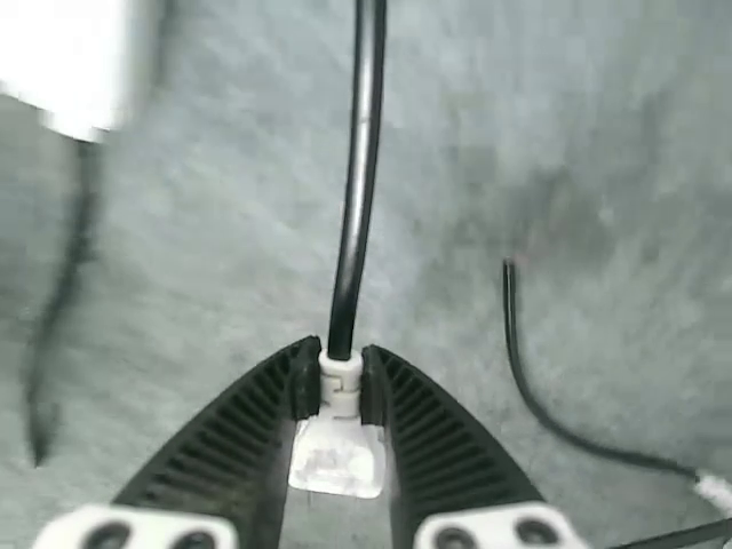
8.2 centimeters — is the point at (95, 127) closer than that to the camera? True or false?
false

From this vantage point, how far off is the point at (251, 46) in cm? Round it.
Along the camera's viewing axis, the point at (251, 46) is 15 centimeters out.

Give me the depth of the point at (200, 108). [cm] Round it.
In camera coordinates, the point at (200, 108) has a depth of 16 centimeters.

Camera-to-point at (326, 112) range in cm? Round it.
The point at (326, 112) appears at a camera distance of 16 centimeters.

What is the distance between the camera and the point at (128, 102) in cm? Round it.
The point at (128, 102) has a depth from the camera of 15 centimeters.

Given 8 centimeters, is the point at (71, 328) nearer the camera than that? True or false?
false

